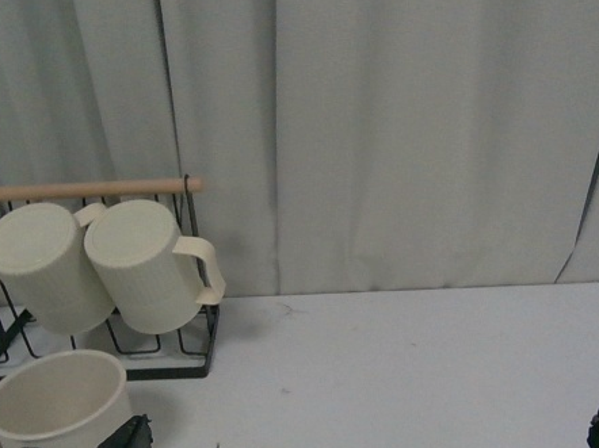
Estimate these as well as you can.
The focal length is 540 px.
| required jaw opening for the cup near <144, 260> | 0.087m |
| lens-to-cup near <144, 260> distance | 0.419m |
